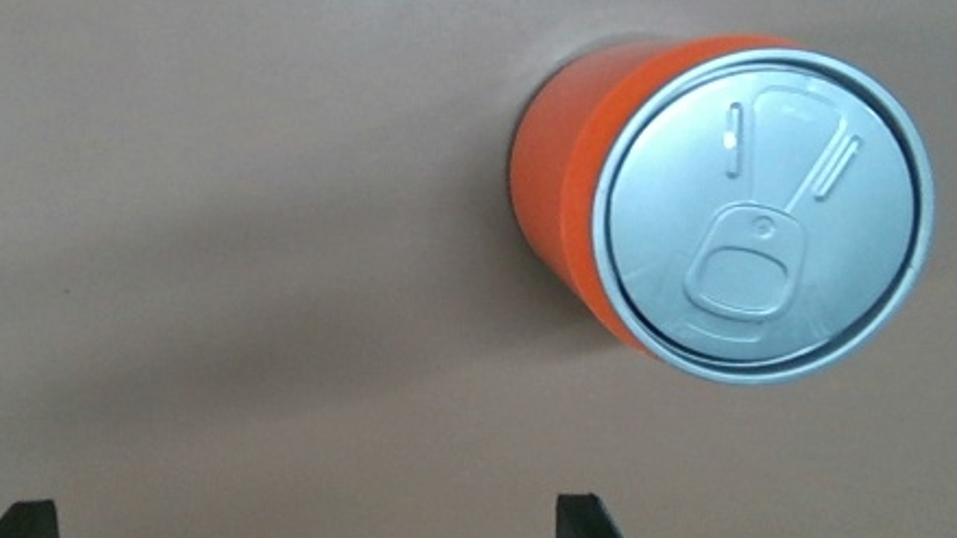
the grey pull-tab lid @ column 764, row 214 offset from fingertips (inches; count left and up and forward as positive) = [-8, 1, 10]
